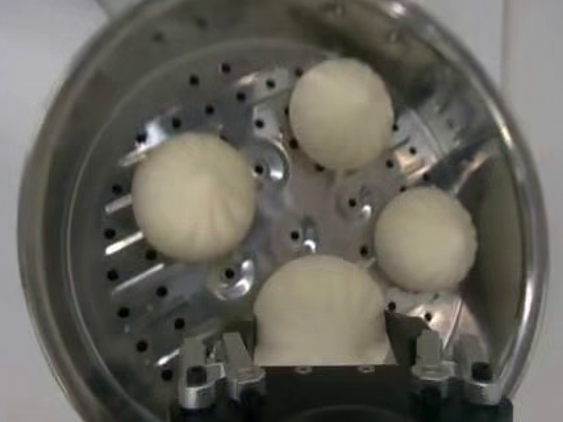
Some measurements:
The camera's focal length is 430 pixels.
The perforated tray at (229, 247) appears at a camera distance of 25.8 cm.
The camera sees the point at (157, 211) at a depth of 23.8 cm.
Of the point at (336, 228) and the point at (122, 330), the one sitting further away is the point at (336, 228).
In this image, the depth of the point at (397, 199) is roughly 29.9 cm.
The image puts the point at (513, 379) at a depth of 24.4 cm.
